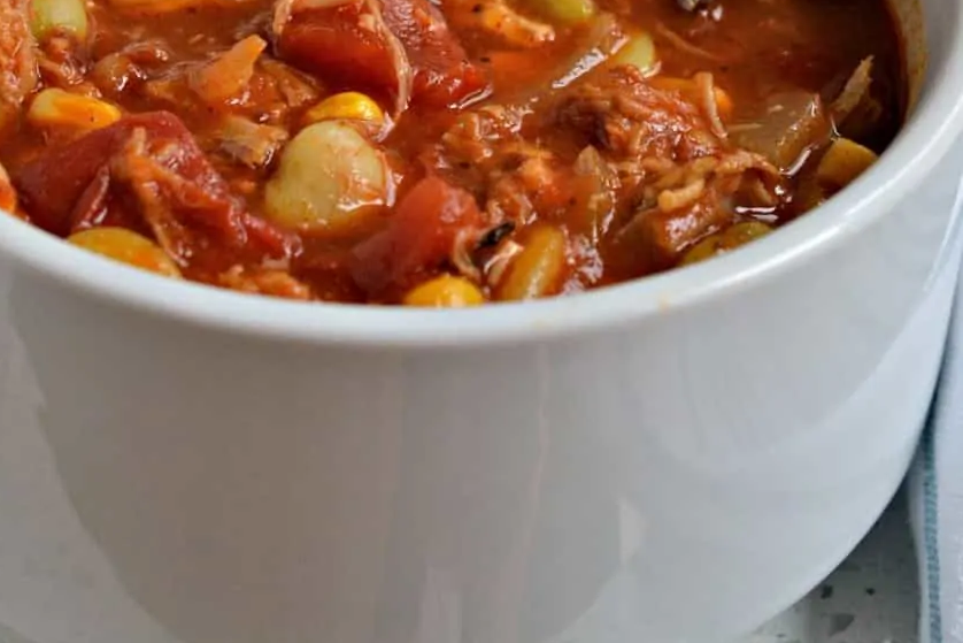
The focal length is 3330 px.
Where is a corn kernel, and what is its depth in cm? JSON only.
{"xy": [126, 249], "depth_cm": 35.3}
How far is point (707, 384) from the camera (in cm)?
33.9
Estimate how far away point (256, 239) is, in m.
0.363
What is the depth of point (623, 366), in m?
0.332
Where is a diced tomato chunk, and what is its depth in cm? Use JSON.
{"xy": [177, 178], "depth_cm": 36.3}
